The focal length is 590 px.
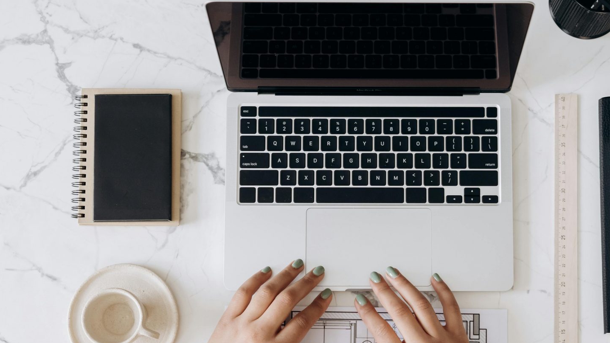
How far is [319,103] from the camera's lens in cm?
93

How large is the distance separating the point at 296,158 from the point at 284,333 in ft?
0.88

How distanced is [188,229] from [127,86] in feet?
0.84

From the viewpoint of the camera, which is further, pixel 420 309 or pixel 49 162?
pixel 49 162

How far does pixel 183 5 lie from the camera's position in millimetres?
1019

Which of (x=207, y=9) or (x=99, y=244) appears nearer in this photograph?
(x=207, y=9)

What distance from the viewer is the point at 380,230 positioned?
90 centimetres

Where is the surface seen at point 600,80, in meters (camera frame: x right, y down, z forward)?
(0.48, -0.15, 0.91)

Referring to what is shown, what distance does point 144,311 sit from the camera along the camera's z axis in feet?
3.03

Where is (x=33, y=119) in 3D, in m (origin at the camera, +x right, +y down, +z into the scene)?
(-0.44, -0.08, 1.04)

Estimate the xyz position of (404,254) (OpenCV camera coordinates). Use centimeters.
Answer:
(15, 13, 89)

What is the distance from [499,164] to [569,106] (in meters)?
0.16

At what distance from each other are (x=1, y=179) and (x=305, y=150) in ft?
1.66

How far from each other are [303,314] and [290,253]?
0.10 m

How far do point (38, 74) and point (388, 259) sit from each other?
65cm

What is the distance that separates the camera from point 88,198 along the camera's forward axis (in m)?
0.98

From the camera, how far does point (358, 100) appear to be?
0.92 metres

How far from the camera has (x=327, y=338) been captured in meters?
0.92

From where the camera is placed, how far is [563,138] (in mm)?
909

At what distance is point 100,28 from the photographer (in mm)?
1037
